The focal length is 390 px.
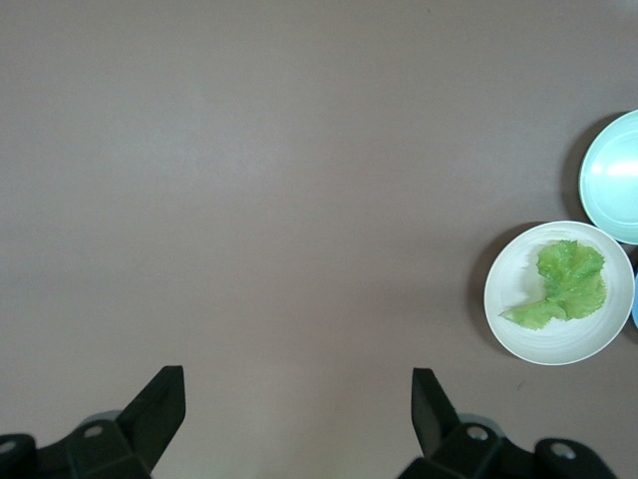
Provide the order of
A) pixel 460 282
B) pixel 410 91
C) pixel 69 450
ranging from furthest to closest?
1. pixel 460 282
2. pixel 410 91
3. pixel 69 450

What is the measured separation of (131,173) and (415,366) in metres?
0.546

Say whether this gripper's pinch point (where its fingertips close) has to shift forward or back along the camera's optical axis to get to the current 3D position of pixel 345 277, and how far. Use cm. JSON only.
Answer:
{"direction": "forward", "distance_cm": 44.7}

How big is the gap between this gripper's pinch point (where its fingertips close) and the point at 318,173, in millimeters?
458

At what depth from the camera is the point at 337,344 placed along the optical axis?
0.627 m

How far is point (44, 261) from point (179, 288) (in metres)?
0.226

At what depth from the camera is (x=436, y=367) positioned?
0.628 m

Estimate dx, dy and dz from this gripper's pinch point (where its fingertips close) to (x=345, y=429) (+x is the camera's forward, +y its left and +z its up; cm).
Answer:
(48.3, -4.9, -25.0)

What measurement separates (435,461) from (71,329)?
711 millimetres

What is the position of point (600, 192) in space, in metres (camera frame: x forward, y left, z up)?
(0.566, -0.412, 0.076)

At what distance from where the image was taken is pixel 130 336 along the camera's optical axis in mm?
635

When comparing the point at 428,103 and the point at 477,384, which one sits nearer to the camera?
the point at 428,103

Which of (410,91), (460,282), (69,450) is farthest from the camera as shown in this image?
(460,282)

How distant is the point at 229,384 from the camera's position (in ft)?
2.105

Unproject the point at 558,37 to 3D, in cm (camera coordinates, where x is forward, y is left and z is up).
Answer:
(55.3, -34.2, 29.8)

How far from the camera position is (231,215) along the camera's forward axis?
602 mm

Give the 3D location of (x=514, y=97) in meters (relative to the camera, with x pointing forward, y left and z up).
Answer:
(0.566, -0.285, 0.216)

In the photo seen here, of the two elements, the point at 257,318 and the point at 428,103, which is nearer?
the point at 428,103

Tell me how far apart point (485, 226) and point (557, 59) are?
26.0 cm

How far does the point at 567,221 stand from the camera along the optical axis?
1.832ft

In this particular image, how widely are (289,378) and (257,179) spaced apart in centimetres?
32.8

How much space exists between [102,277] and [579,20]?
2.690 feet

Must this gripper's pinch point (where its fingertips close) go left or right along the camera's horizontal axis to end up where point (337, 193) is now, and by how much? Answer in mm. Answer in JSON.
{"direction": "right", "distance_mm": 34}

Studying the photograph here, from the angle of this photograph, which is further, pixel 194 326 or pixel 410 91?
pixel 194 326

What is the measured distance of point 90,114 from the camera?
587 mm

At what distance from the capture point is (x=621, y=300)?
0.575 metres

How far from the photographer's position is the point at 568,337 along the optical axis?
0.598 metres
